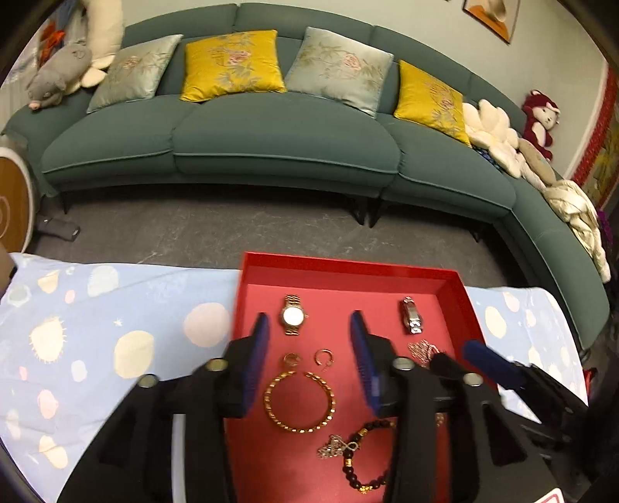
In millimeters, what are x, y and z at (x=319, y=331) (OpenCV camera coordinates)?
(8, 68, 222)

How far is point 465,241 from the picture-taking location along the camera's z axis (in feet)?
3.458

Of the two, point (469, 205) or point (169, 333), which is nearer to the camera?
point (169, 333)

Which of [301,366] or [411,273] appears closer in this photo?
[301,366]

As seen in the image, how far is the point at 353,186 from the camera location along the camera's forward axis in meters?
0.757

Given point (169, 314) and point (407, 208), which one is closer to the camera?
point (169, 314)

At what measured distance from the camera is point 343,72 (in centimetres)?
75.7

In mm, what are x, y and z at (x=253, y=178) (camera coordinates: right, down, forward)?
(-172, -247, 681)

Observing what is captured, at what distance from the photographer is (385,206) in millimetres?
895

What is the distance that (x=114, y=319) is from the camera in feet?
0.582

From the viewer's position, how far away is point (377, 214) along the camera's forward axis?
36.62 inches

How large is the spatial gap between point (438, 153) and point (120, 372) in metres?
0.985

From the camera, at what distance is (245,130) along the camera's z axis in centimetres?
58.3

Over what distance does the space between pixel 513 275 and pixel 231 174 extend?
4.749 ft

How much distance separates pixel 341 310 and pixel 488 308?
0.773ft

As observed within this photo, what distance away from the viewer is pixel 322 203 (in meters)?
1.001

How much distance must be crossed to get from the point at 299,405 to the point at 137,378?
146mm

